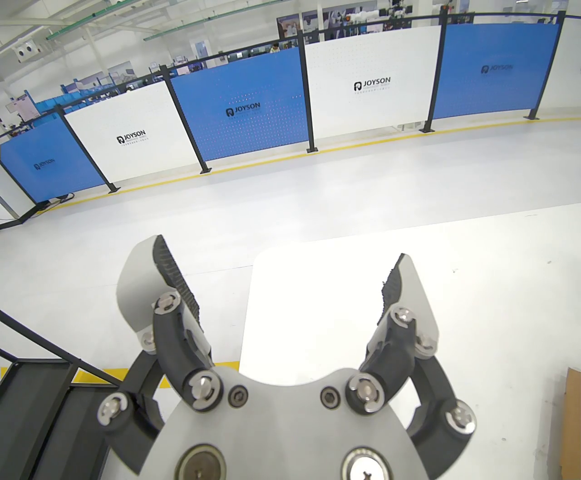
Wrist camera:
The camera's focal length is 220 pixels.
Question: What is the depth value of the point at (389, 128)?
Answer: 2.668 metres.

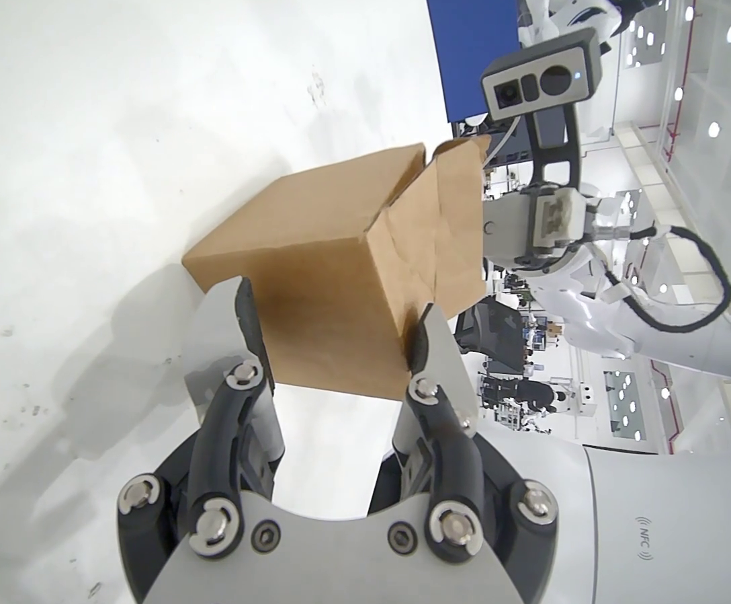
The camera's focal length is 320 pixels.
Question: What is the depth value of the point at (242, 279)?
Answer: 0.108 metres.

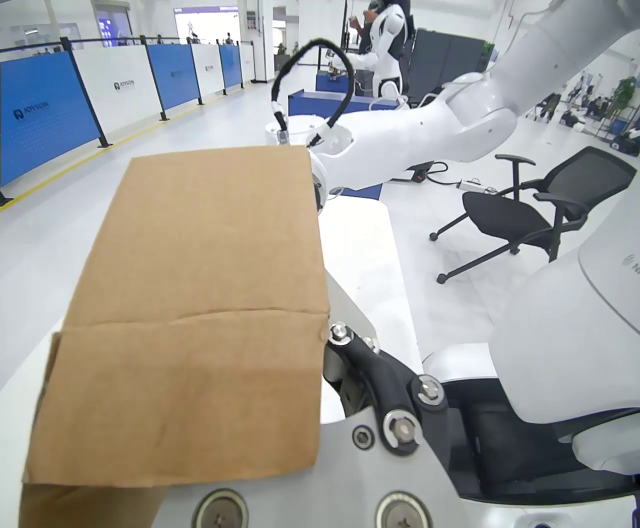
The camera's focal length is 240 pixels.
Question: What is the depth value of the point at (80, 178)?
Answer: 2.199 metres.

